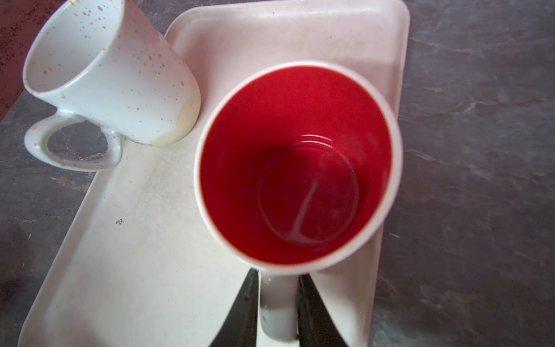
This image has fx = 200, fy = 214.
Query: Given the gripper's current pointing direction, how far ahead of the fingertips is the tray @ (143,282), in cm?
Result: 4.8 centimetres
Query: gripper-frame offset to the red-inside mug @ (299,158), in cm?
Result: right by 2.0 centimetres, up by 3.2 centimetres, forward by 6.4 centimetres
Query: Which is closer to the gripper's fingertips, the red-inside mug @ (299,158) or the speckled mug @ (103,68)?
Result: the red-inside mug
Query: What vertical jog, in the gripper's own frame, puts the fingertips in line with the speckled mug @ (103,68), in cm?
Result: up by 8.5 centimetres
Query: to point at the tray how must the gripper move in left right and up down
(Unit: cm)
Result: left by 11.1 centimetres, down by 7.0 centimetres
